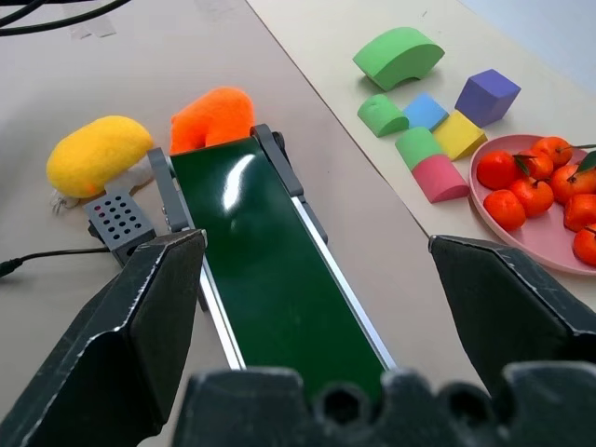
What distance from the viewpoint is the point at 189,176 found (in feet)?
0.98

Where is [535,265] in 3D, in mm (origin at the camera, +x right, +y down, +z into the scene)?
(47, 8, 69)

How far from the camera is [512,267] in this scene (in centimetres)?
6.9

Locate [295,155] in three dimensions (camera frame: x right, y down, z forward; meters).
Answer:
(0.004, -0.076, 0.415)

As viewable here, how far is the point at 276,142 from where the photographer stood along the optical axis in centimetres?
33.3

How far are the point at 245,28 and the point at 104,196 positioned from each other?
0.40 meters

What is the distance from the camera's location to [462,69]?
0.54 meters

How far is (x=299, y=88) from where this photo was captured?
49.6 cm

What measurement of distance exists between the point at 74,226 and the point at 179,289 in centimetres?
31.3

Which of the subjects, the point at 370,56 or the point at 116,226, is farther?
the point at 370,56

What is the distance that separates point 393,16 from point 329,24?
121 mm

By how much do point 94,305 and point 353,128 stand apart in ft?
1.39

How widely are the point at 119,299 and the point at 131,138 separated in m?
0.34

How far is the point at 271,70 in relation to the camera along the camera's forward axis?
516mm

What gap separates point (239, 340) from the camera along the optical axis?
223mm

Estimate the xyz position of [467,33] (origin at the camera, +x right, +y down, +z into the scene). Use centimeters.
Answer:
(29.6, -32.1, 61.1)

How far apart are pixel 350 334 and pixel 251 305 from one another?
0.213 feet

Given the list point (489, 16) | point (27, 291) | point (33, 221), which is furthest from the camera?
point (489, 16)

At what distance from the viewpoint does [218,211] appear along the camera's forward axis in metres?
0.28

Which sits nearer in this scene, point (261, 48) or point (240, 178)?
point (240, 178)

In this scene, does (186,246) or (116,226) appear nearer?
(186,246)

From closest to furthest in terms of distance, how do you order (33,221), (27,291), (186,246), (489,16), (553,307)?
(553,307)
(186,246)
(27,291)
(33,221)
(489,16)

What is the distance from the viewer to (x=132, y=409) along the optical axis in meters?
0.06
